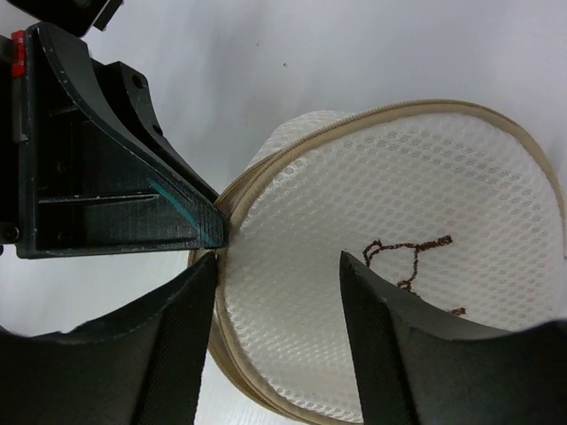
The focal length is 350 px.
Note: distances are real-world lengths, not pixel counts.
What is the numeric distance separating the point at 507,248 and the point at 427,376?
0.122m

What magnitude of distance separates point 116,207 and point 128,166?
0.018m

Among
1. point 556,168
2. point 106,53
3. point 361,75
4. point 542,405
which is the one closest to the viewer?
point 542,405

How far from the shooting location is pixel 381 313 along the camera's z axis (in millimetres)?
89

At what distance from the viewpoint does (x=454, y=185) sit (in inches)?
5.76

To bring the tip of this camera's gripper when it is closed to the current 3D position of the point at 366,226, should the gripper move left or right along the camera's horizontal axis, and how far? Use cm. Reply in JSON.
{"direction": "right", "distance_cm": 3.8}

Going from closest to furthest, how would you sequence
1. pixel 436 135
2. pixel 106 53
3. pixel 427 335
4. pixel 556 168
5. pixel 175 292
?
pixel 427 335
pixel 175 292
pixel 436 135
pixel 556 168
pixel 106 53

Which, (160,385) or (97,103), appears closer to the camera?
(160,385)

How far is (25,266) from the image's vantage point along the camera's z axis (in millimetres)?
379

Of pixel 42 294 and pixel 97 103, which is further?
pixel 42 294

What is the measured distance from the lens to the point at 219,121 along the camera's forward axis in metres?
0.275

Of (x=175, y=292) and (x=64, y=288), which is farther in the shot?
(x=64, y=288)

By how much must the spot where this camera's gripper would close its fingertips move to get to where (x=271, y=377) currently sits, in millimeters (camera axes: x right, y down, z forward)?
(-3, 56, 13)

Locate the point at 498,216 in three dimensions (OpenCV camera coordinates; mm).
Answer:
(96, 1, 152)

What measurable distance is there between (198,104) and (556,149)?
0.804 ft

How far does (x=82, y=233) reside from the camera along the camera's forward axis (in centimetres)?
14.7

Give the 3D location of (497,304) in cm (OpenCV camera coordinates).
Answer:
(10.1, 4.3, 16.1)

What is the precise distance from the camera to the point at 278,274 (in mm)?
153

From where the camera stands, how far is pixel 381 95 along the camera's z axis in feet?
0.735

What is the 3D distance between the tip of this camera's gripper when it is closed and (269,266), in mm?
5

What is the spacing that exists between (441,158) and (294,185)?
62 millimetres

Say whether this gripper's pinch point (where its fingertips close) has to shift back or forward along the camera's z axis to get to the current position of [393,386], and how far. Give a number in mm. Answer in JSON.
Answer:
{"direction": "back", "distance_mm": 70}

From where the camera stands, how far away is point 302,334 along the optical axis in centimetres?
16.3

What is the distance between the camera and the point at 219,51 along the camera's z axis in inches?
10.82

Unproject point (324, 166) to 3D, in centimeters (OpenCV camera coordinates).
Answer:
(1.7, -1.9, 13.9)

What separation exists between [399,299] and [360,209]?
5.8cm

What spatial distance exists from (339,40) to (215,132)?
0.114 m
